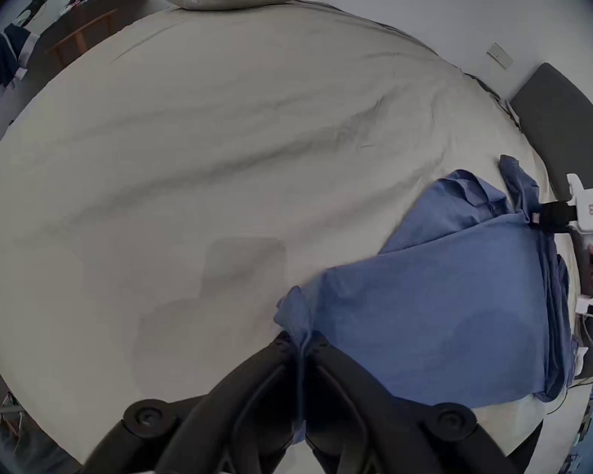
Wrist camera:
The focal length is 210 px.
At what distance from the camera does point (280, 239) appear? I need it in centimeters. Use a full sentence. In this image, the depth of point (280, 239) is roughly 14.6 centimeters.
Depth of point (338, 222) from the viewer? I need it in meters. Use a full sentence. Point (338, 222) appears at a camera distance of 0.158 meters.
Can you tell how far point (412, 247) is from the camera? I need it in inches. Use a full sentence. The estimated depth of point (412, 247) from the camera is 6.4 inches.
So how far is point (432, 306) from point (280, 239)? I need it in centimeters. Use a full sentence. Measured point to point, point (432, 306) and point (280, 239) are 13.8 centimeters apart.
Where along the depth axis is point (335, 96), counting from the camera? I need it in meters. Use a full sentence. Seen from the camera, point (335, 96) lies at a depth of 0.230 meters.
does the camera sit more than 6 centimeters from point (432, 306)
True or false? True.
